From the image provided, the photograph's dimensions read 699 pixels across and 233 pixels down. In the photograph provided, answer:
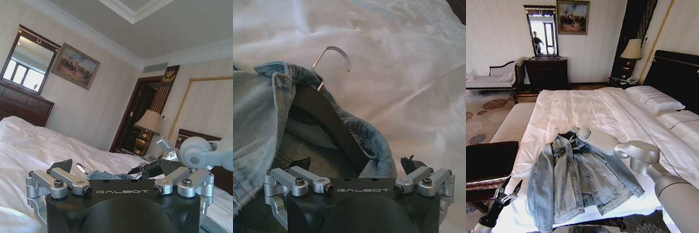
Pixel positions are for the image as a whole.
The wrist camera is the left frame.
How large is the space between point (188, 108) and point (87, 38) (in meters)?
2.294

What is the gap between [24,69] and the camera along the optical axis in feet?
10.701

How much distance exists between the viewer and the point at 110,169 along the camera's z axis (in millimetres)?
1077

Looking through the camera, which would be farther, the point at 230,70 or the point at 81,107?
the point at 81,107

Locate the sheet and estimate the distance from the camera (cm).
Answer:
(13, 151), 69.1 cm

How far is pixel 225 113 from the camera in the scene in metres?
2.314

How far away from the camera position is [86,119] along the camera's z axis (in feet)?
12.712

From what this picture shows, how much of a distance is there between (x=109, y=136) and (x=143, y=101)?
3.507 ft

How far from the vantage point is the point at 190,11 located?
7.771 ft

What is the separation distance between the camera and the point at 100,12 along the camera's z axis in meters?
3.058

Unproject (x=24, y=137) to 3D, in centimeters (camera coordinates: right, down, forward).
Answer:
(-50.1, 11.5, 100.8)

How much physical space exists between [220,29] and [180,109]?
3.739 feet

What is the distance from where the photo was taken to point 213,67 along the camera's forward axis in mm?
2715

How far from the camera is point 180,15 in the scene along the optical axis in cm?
248.0

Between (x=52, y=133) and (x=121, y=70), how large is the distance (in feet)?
9.480

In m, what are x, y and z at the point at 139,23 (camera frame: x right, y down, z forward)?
(0.346, -1.434, 2.985)

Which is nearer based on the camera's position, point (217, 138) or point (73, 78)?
point (217, 138)
